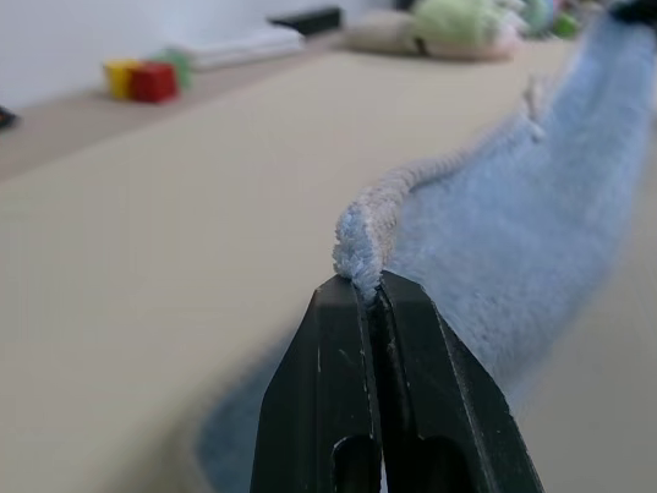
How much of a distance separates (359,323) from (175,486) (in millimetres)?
124

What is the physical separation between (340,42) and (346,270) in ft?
2.541

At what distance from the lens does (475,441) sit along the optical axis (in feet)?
0.192

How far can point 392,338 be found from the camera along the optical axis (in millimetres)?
71

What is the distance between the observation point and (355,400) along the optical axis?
0.061m

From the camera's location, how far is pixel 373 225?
10.1 centimetres

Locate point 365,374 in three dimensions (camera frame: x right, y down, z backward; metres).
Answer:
(0.005, 0.017, -0.064)

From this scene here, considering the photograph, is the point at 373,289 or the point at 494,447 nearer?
the point at 494,447

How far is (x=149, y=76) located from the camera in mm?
551

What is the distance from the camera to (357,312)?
7.6cm

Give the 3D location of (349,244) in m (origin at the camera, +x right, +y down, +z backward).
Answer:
(0.004, 0.000, -0.093)

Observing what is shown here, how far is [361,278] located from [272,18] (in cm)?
93.2

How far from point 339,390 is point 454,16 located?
0.715m

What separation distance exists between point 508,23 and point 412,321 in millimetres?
732

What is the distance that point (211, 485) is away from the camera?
6.28 inches

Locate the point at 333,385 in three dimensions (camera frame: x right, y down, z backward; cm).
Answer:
(0.1, 1.8, -6.2)

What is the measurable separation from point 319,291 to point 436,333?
21 millimetres

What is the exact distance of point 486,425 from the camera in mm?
61

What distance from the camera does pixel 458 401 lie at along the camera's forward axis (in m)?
0.062
